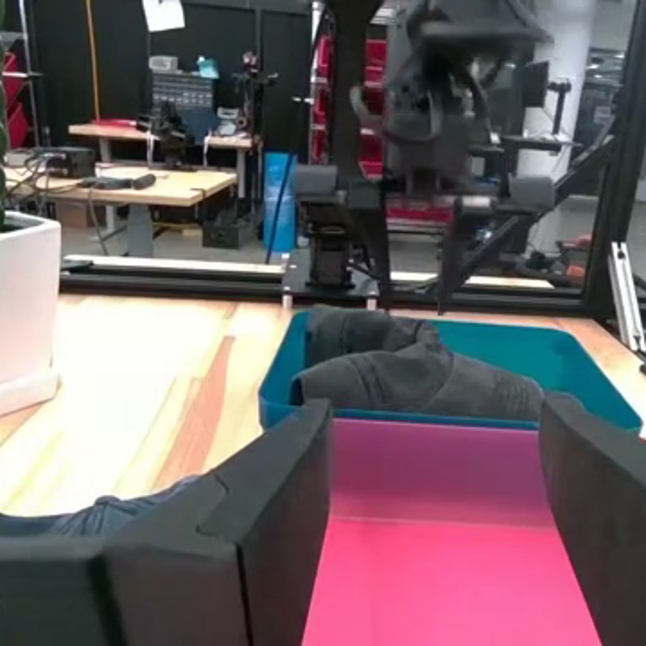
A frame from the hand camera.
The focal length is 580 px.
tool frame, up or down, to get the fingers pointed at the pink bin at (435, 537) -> down
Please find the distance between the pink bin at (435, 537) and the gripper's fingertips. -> 28.9 cm
